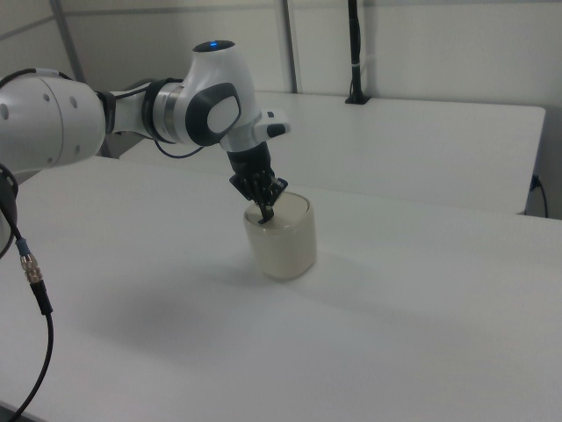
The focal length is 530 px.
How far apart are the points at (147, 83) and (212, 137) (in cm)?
15.1
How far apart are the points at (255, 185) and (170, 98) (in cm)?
24.9
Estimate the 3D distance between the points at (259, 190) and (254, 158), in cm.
7.8
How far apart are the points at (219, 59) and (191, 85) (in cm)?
6.3
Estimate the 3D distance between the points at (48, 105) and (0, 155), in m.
0.077
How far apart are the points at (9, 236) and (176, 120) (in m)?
0.329
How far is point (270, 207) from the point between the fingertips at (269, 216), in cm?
2.9
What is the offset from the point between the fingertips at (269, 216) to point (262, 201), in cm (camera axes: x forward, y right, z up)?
-4.1, -1.3, 2.9
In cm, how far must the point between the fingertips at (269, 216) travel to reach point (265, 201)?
5.2
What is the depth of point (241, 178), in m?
1.015
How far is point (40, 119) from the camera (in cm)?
59.2
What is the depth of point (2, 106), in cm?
56.5
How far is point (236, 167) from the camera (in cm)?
95.8
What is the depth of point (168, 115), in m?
0.813
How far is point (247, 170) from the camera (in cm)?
95.5
